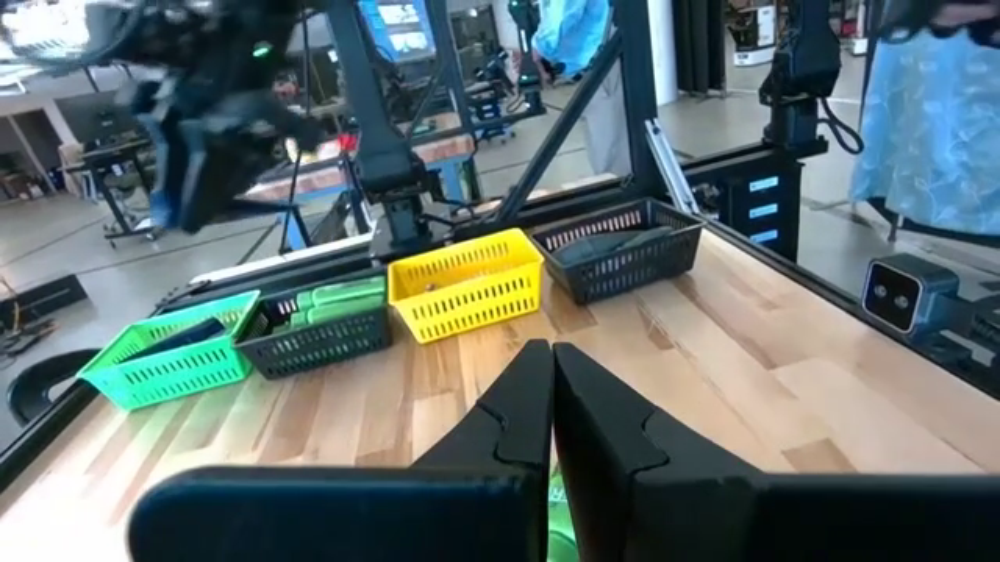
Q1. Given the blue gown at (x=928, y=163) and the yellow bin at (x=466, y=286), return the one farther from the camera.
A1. the blue gown

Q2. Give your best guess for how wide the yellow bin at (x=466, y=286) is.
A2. 14.7 centimeters

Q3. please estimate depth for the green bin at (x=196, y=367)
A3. 49.8 centimeters

